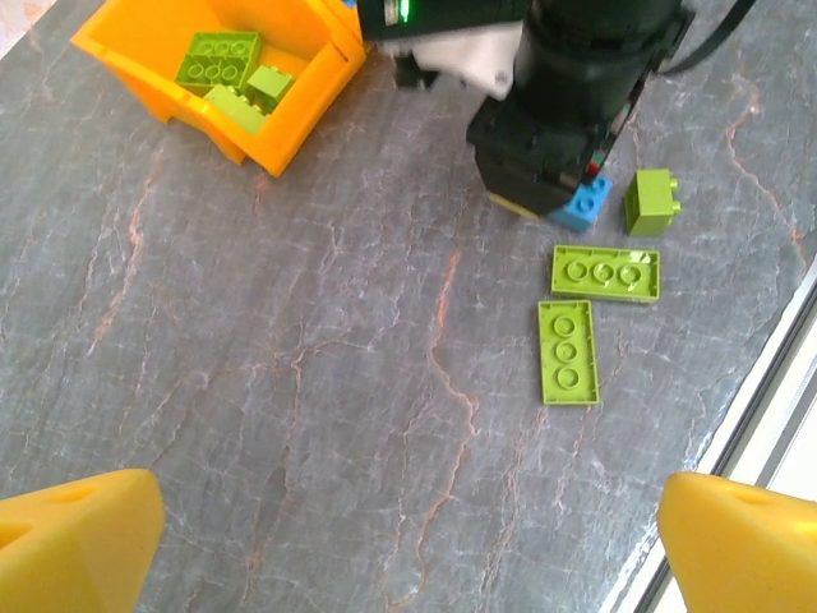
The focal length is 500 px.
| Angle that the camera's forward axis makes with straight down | 20 deg |
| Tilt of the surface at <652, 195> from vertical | 89 deg |
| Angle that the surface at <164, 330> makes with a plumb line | 90 deg |
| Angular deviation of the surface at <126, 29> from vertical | 4 deg |
